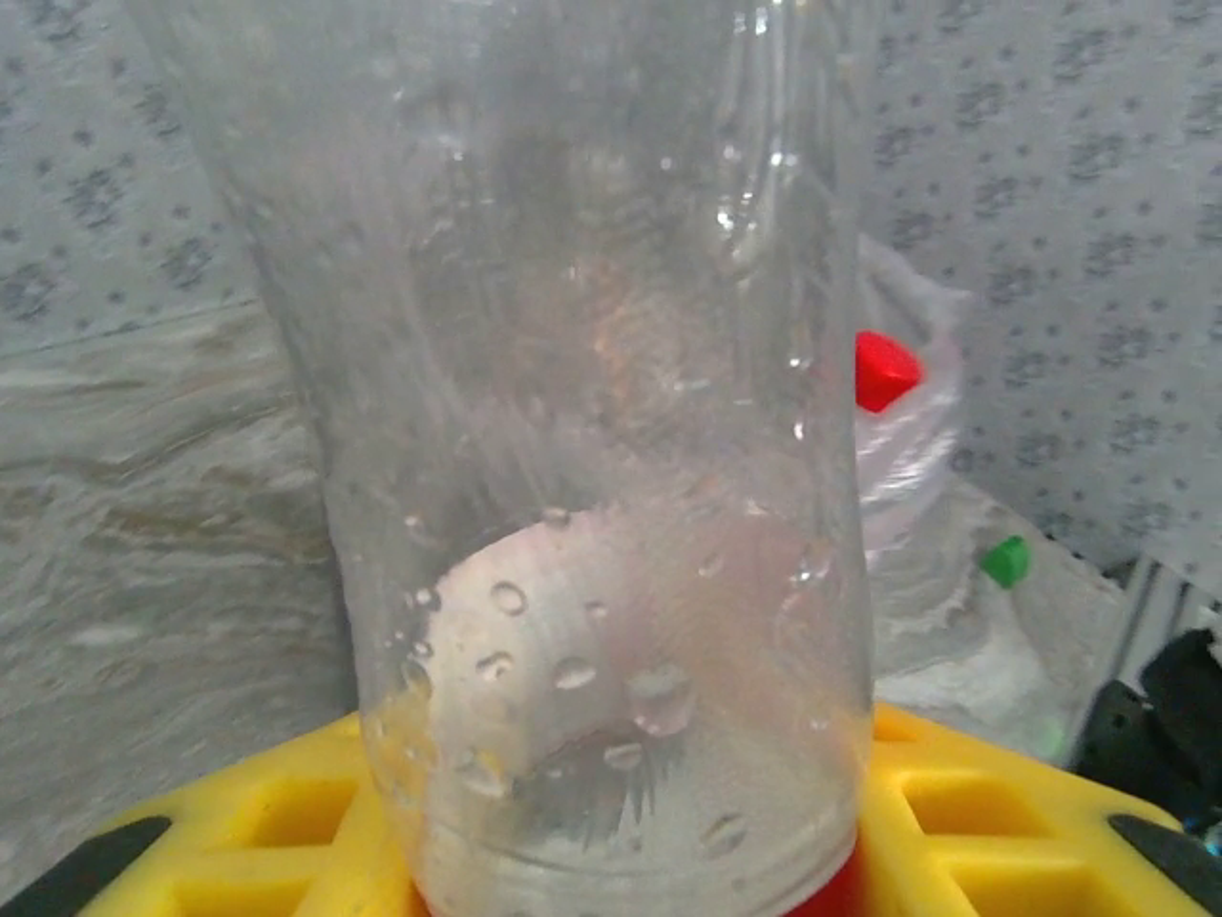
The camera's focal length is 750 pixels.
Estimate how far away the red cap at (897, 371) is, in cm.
26.9
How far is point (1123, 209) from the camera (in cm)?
65.1
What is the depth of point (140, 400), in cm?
54.7
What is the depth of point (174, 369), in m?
0.580
